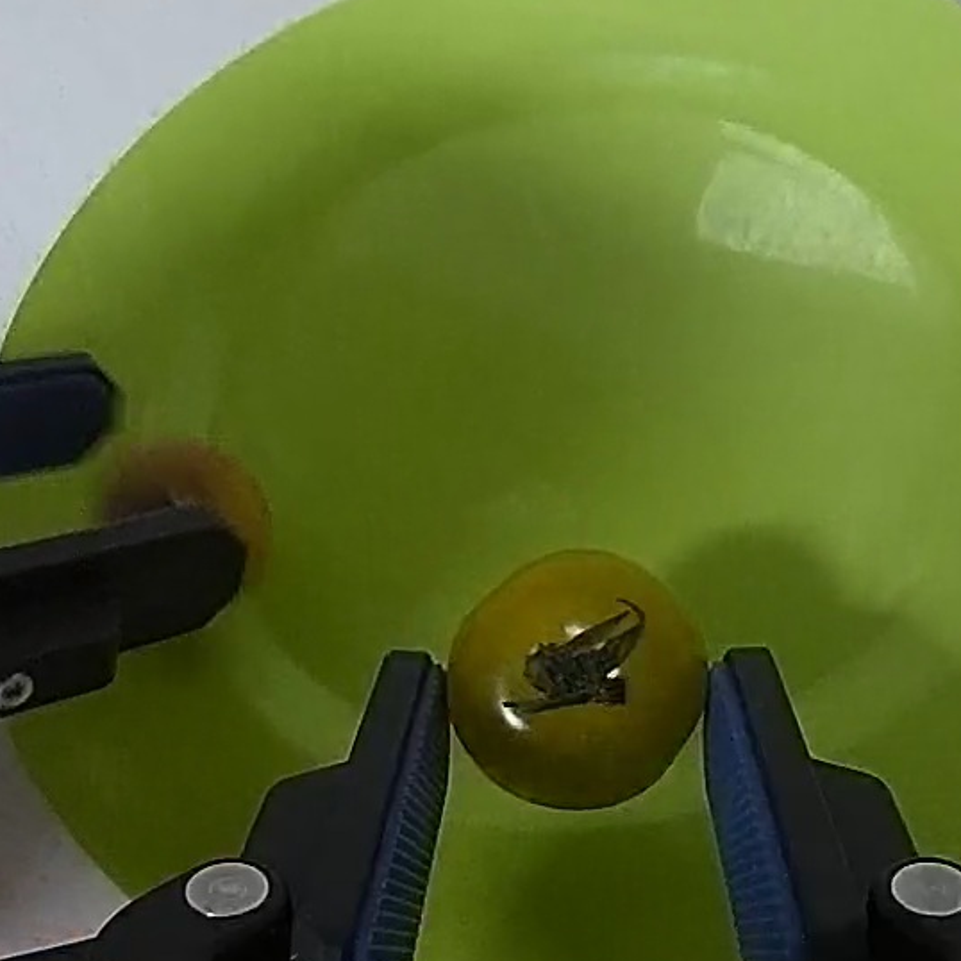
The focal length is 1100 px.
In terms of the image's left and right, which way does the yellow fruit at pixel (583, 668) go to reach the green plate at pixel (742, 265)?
right
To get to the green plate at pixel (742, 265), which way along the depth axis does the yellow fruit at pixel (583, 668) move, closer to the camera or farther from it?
farther
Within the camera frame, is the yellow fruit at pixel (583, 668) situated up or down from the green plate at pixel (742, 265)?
down
